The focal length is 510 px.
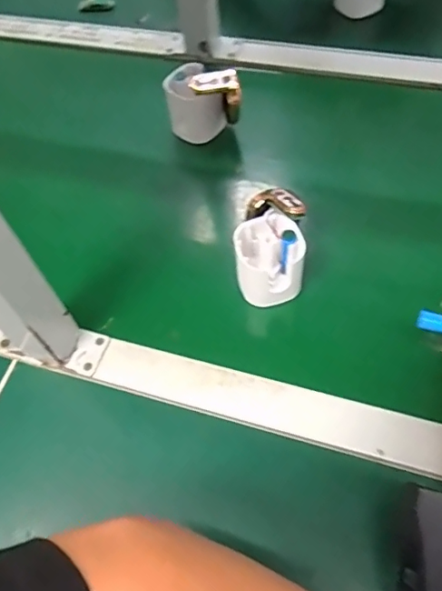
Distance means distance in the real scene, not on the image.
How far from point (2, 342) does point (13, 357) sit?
0.80 inches

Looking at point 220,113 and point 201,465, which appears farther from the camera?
point 220,113

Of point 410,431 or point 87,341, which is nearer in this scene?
point 410,431

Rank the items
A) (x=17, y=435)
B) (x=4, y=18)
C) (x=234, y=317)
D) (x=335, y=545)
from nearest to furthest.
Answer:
(x=335, y=545) → (x=17, y=435) → (x=234, y=317) → (x=4, y=18)

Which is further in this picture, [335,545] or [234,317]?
[234,317]

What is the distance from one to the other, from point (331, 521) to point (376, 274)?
265 mm

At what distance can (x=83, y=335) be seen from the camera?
46.3 centimetres

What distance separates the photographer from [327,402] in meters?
0.42

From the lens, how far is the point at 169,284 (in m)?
0.53

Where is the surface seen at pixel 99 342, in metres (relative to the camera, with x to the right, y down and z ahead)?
(-0.110, 0.042, 0.460)

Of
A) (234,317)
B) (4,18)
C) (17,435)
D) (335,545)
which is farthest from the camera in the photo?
(4,18)

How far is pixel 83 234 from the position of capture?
0.55 m

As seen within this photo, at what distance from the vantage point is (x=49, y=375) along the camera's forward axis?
45.5 cm

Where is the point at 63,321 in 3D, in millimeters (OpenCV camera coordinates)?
(-136, 22, 437)

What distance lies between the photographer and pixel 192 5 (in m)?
0.61

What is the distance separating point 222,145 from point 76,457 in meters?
0.37

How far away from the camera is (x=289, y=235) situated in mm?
437

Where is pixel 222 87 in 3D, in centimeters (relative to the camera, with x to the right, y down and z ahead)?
(0.2, -21.7, 53.0)

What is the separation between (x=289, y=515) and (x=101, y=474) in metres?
0.16

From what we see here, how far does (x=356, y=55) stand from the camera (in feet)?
2.09

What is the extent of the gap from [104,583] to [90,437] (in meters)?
0.23

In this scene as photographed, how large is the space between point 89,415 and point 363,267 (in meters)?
0.32

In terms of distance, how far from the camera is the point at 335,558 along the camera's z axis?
0.39 meters
